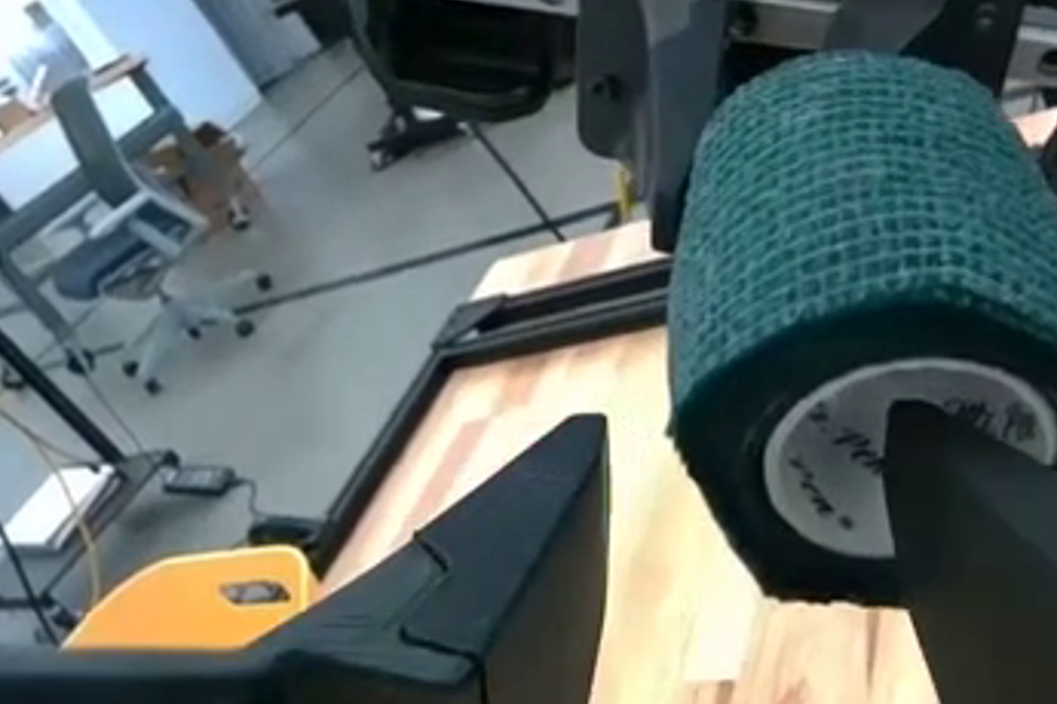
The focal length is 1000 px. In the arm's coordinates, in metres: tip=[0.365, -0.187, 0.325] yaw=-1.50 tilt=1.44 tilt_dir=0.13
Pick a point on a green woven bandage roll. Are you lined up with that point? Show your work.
Green woven bandage roll: at (883, 280)
Where the gripper would land if lowered straight down: (749, 463)
Gap right in the image ≈ 0.021 m
Gap up in the image ≈ -0.005 m, ignoring height (the point only appears above the landing spot because of the viewpoint)
Image right, in the arm's axes = (cos(yaw), sin(yaw)) = (cos(-1.50), sin(-1.50)) = (0.071, -0.997)
Image up, in the arm's axes = (-sin(yaw), cos(yaw)) = (0.997, 0.071)
Move = gap right × image right + gap up × image up = 0.021 × (0.071, -0.997) + (-0.005) × (0.997, 0.071) = (-0.003, -0.021) m
Target = tip + move = (0.365, -0.187) + (-0.003, -0.021) = (0.362, -0.208) m
Length of the move = √((-0.003)² + (-0.021)²) = 0.021 m
Lined up (within 0.02 m)? 0.021 ≥ 0.02, so no
